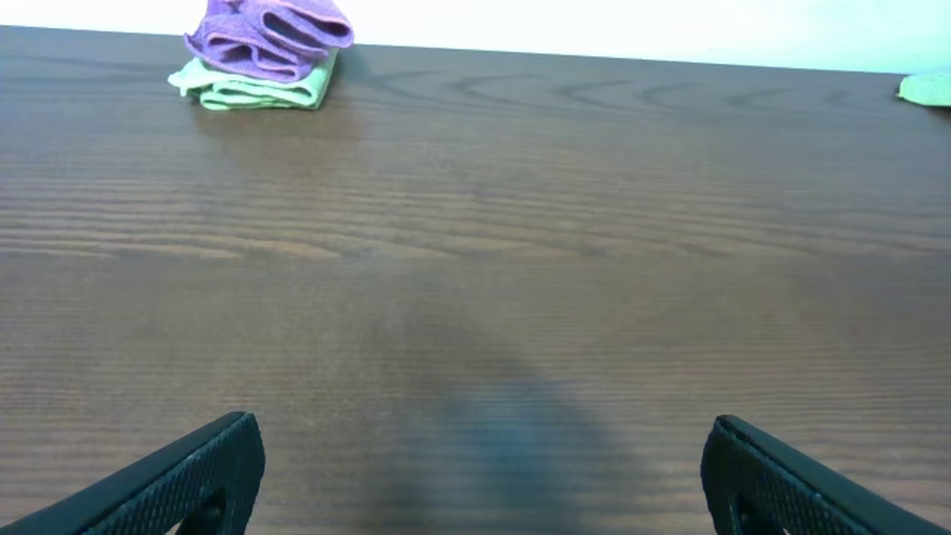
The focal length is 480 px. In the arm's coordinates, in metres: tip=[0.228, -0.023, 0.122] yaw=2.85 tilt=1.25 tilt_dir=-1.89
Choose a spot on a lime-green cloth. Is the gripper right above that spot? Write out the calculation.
Lime-green cloth: at (226, 91)
Spot straight below the gripper: below the picture
Offset right in the picture ≈ -0.212 m
Offset up in the picture ≈ 0.360 m
Picture right, in the arm's axes = (cos(yaw), sin(yaw)) = (cos(2.85), sin(2.85)) = (-0.958, 0.287)
Picture up, in the arm's axes = (-sin(yaw), cos(yaw)) = (-0.287, -0.958)
Move = offset right × picture right + offset up × picture up = -0.212 × (-0.958, 0.287) + 0.360 × (-0.287, -0.958) = (0.100, -0.406) m
New position = tip + move = (0.228, -0.023) + (0.100, -0.406) = (0.328, -0.429) m
Distance to move = √(0.100² + (-0.406)²) = 0.418 m
Lined up (within 0.02 m)? 0.418 ≥ 0.02, so no
